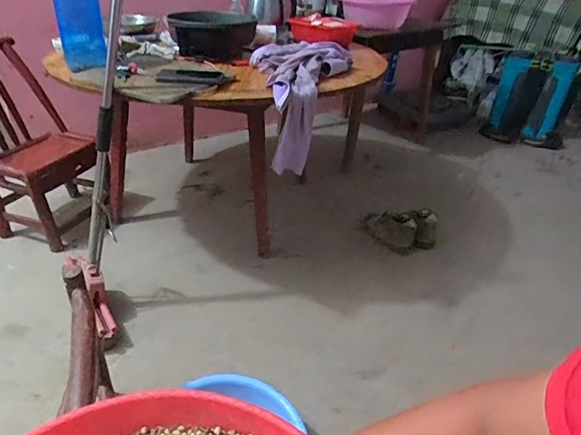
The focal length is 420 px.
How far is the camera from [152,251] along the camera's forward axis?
4.697 feet

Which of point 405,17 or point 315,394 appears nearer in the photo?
point 315,394

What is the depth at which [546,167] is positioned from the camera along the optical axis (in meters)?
2.107

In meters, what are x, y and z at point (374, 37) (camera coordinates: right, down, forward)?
(0.343, -0.748, 1.774)

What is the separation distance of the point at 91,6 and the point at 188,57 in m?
0.282

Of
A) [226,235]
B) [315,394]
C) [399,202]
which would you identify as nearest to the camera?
[315,394]

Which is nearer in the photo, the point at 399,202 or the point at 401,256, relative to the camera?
the point at 401,256

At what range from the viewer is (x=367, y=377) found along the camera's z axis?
1.078m

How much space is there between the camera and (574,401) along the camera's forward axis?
0.931ft

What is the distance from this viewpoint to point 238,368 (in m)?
1.026

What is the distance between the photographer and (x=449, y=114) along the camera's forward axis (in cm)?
206.6

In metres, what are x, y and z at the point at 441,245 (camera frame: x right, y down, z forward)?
(0.571, 0.106, 1.654)

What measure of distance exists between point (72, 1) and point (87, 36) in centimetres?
8.6

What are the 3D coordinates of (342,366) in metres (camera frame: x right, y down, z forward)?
(0.131, 0.384, 1.092)

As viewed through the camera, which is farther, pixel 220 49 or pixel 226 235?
pixel 226 235

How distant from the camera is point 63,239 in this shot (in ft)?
4.744

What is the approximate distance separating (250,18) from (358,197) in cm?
78.3

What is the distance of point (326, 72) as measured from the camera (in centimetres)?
116.5

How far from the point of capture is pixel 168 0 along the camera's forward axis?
1530mm

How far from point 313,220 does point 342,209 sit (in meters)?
0.121

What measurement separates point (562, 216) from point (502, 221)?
263 millimetres

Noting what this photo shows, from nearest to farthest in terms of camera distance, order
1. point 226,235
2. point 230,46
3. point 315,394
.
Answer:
point 315,394, point 230,46, point 226,235

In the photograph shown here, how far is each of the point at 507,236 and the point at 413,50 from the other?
108.2 centimetres
